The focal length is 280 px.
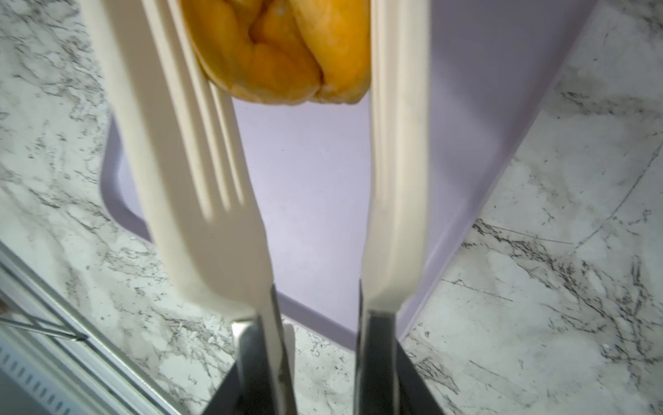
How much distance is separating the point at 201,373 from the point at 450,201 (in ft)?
0.882

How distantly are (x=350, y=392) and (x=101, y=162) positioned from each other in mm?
274

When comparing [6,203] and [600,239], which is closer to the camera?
[600,239]

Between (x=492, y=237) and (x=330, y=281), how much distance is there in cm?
12.2

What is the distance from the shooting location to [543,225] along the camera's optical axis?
0.640 feet

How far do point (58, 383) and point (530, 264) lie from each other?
1.529 ft

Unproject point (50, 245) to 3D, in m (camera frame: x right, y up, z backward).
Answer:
(-0.268, -0.034, -0.264)

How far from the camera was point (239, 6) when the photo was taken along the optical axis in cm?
6.0

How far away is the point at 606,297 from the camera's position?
0.664ft

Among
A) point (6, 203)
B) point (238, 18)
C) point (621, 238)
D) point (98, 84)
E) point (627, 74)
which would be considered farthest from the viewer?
point (6, 203)

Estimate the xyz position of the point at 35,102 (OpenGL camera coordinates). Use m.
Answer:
(-0.252, 0.084, -0.226)

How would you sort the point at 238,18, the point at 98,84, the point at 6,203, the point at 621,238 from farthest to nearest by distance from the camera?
the point at 6,203
the point at 98,84
the point at 621,238
the point at 238,18

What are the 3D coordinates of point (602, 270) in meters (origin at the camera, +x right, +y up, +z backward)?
(0.184, -0.039, -0.198)

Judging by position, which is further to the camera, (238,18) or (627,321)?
(627,321)

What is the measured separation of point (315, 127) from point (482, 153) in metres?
0.113

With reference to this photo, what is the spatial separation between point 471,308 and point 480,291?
0.015 metres

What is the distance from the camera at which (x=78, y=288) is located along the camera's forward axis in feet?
0.893

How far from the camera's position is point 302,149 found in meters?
0.201

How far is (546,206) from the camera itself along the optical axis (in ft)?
0.628

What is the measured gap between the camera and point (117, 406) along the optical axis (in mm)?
306

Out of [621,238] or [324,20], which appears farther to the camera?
[621,238]

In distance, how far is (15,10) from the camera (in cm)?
20.7

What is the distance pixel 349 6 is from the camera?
62mm
